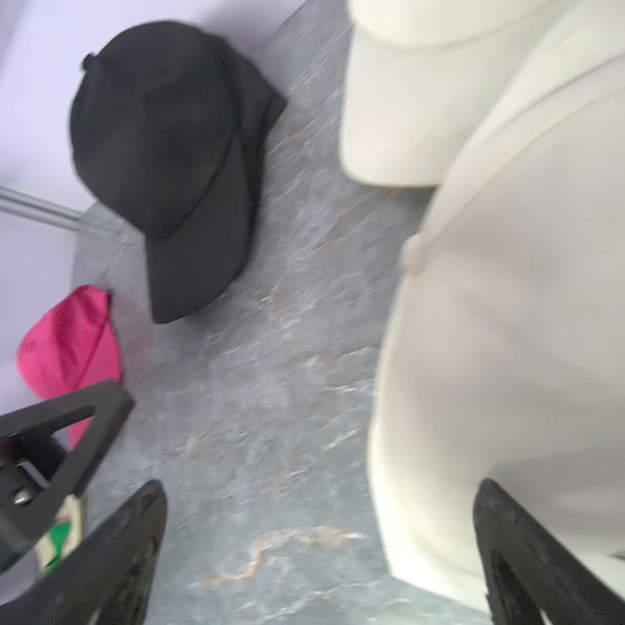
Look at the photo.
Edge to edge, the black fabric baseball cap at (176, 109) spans eighteen centimetres.
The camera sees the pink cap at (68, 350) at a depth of forty-five centimetres.
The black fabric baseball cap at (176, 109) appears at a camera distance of twenty-seven centimetres.
